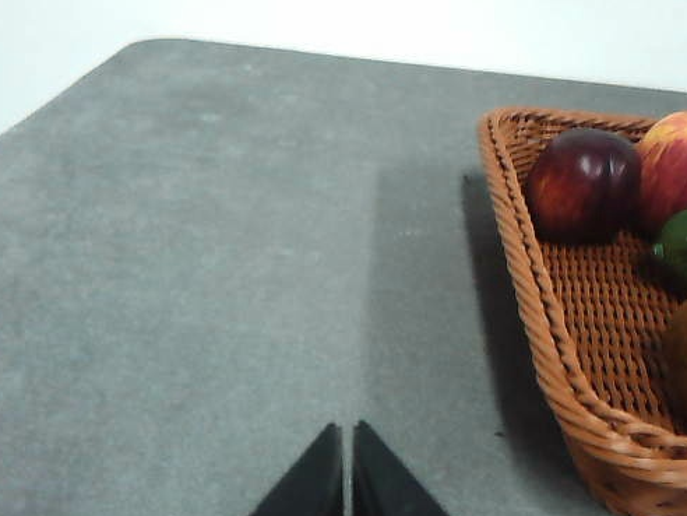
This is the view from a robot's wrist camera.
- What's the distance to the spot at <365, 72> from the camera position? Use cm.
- roughly 67.2 centimeters
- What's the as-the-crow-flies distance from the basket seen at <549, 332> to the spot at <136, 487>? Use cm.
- roughly 16.1 centimeters
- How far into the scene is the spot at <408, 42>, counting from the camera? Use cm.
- roughly 69.5 centimeters
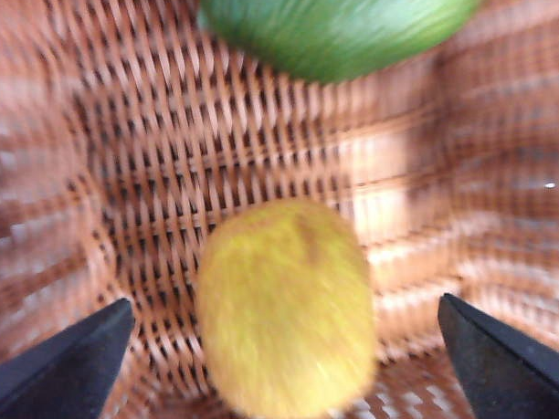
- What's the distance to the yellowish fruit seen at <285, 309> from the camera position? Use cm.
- roughly 11.0 centimeters
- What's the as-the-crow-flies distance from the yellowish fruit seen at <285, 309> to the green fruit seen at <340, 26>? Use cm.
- roughly 7.5 centimeters
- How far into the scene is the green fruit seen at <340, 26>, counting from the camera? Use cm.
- roughly 10.6 centimeters
